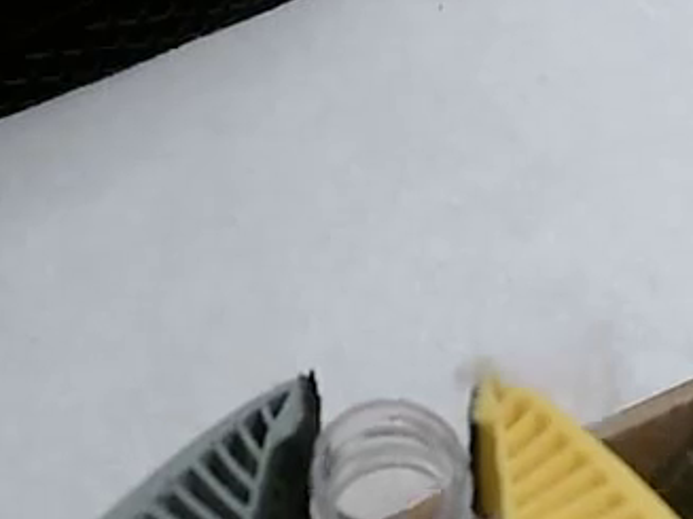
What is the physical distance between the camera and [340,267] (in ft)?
0.956

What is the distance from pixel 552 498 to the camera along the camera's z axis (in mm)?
109

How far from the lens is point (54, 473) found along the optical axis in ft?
0.870

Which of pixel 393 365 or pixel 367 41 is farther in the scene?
pixel 367 41

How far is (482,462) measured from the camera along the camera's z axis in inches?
4.98

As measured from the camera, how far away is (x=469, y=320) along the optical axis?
0.270 meters

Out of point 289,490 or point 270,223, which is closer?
point 289,490

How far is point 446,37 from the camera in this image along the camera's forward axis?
1.155 ft

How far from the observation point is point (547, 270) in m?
0.276

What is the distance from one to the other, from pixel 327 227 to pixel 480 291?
0.056m

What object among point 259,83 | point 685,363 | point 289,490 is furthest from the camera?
point 259,83

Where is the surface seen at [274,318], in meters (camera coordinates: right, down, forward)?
(-0.021, 0.018, 0.284)

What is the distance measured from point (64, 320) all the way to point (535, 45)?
186 mm

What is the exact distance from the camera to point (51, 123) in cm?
36.0

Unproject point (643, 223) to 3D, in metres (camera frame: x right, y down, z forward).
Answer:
(0.088, -0.011, 0.281)

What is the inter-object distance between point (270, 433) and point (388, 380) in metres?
0.142

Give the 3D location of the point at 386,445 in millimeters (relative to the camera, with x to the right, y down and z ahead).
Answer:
(6, 28, 142)

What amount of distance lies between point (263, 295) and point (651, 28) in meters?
0.168

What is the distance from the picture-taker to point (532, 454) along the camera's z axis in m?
0.119

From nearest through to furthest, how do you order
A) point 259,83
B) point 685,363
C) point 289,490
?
point 289,490, point 685,363, point 259,83

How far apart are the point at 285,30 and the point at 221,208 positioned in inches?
3.57

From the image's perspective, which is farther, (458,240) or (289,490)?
(458,240)

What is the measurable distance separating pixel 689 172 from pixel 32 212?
0.711 feet
